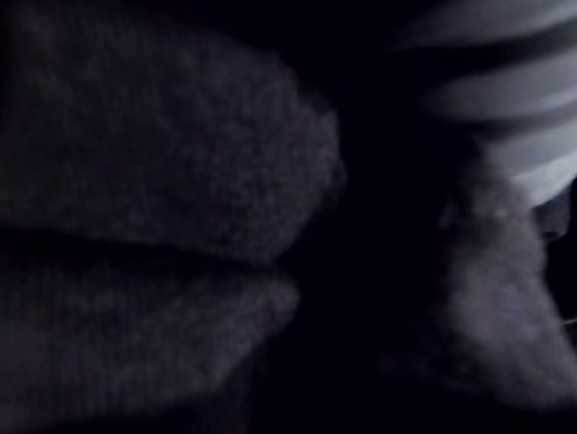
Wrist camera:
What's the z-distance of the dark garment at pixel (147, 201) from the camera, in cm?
Looks like 5.7 centimeters.
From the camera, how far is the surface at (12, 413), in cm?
Looks like 4.9 centimeters.
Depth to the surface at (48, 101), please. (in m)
Maybe 0.065 meters.
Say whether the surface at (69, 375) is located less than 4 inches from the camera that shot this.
yes
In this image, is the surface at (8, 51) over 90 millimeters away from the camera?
no
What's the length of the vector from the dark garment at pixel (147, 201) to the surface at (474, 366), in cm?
Roughly 7.6 centimeters in a straight line.
